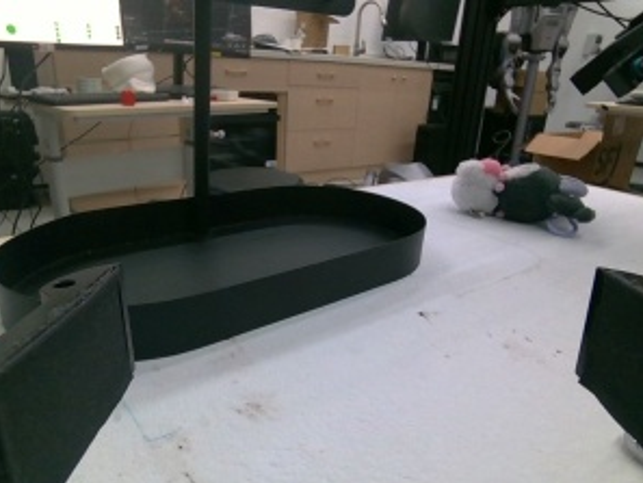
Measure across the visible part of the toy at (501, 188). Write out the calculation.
True size ≈ 12.5 cm
Edges: (454, 178), (589, 209)
Size in the image = √((589 - 454)² + (209 - 178)²) = 139 px
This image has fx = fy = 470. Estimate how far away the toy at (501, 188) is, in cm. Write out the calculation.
Depth = focal length · true size / size in the image = 470 · 12.5 / 139 = 42.3 cm
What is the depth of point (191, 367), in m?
0.221
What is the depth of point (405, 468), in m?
0.171
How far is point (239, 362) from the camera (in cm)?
22.6
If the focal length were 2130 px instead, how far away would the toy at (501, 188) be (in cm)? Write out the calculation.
Depth = focal length · true size / size in the image = 2130 · 12.5 / 139 = 191.5 cm
